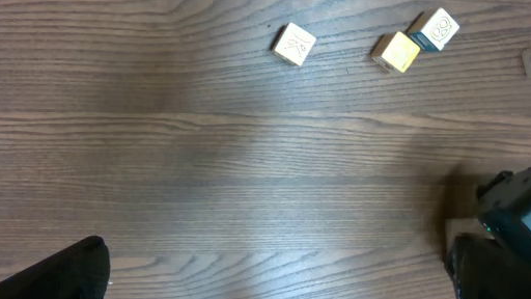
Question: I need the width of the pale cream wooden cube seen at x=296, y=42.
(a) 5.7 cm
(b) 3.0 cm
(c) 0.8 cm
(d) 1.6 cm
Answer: b

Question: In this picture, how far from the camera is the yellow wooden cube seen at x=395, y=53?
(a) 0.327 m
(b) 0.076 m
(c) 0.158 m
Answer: a

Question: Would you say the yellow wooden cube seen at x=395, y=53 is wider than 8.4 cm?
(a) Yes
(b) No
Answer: b

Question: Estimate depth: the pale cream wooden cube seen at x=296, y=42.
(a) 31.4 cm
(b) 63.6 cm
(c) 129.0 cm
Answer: a

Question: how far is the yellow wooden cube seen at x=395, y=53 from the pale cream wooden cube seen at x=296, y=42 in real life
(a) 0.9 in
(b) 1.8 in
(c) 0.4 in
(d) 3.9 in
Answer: d

